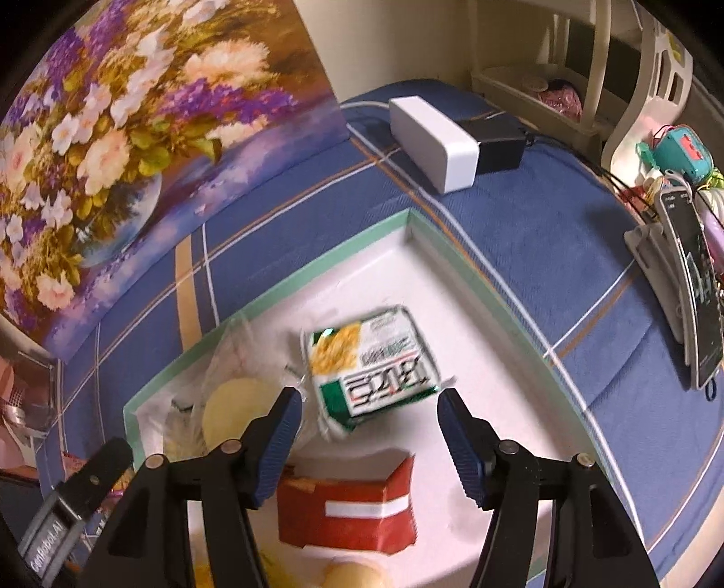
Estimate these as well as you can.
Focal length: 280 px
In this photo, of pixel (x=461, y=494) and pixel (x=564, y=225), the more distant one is pixel (x=564, y=225).
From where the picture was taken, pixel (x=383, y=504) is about 11 cm away.
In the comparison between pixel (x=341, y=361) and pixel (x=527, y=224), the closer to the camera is pixel (x=341, y=361).
